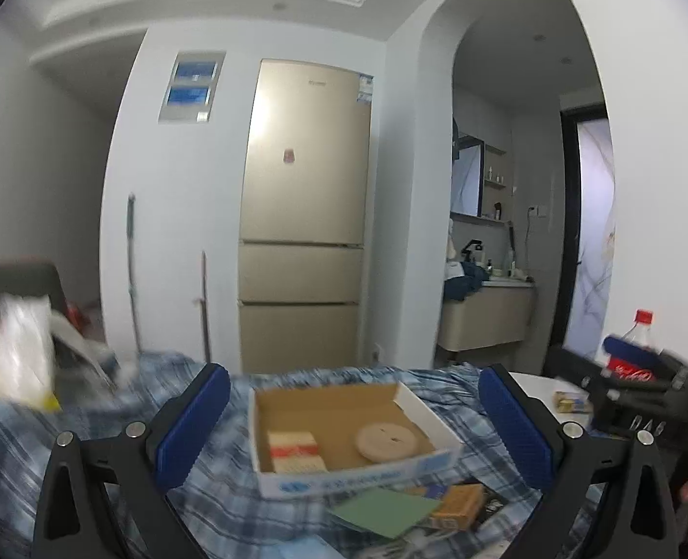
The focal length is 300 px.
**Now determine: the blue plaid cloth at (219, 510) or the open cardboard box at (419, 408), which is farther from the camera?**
open cardboard box

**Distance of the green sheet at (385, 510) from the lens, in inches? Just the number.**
9

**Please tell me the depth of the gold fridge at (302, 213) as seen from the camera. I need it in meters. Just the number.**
1.18

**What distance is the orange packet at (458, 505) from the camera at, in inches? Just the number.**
7

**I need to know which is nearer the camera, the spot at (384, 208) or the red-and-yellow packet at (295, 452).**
red-and-yellow packet at (295, 452)

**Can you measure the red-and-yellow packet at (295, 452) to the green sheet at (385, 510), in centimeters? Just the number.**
12

